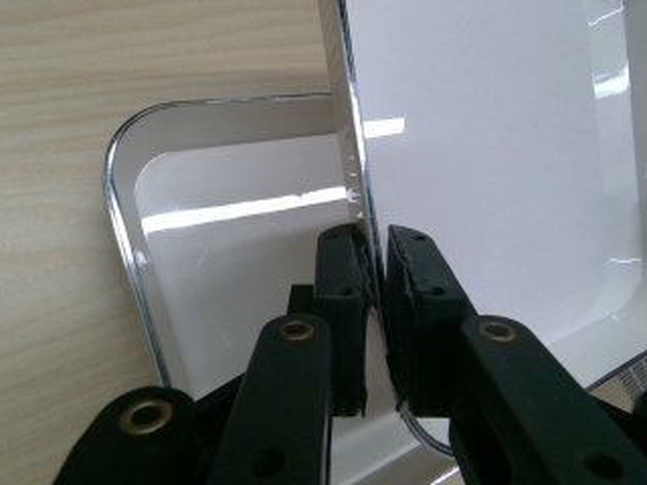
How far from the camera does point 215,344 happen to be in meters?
0.149

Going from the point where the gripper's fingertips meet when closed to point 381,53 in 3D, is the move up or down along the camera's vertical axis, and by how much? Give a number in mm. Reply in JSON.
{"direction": "up", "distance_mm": 60}

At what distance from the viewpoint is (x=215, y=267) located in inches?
6.34

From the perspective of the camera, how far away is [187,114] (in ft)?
0.535

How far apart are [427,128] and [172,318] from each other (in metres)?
0.102

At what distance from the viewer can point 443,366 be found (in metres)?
0.077

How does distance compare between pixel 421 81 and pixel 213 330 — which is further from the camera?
pixel 213 330

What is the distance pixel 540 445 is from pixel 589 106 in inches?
6.19

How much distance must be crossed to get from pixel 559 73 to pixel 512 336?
0.435 feet

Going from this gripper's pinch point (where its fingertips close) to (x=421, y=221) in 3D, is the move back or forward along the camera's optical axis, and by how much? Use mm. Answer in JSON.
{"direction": "forward", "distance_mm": 18}

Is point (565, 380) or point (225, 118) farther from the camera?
point (225, 118)

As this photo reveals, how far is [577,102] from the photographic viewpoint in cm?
16.2

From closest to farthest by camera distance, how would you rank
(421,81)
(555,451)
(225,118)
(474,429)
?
(555,451) → (474,429) → (421,81) → (225,118)

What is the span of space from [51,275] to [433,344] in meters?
0.128

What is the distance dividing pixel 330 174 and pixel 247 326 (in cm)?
8.0

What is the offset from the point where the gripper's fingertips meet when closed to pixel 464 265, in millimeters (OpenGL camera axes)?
(32, 0, -26)

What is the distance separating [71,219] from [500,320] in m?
0.145

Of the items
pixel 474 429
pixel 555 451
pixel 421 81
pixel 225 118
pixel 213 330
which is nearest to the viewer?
pixel 555 451

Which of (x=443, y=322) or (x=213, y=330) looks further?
(x=213, y=330)

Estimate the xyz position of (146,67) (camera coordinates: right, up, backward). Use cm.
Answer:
(-7.7, 7.7, -19.3)

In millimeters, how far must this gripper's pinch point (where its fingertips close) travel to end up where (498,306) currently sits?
61

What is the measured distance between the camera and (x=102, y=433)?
5.4 cm

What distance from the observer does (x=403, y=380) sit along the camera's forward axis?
0.280 feet

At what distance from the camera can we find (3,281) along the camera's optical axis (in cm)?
13.9

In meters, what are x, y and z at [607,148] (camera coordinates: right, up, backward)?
(0.109, 0.036, -0.165)

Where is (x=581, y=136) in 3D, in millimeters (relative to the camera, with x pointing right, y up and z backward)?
(97, 40, -162)

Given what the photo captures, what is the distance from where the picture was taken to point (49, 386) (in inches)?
5.19
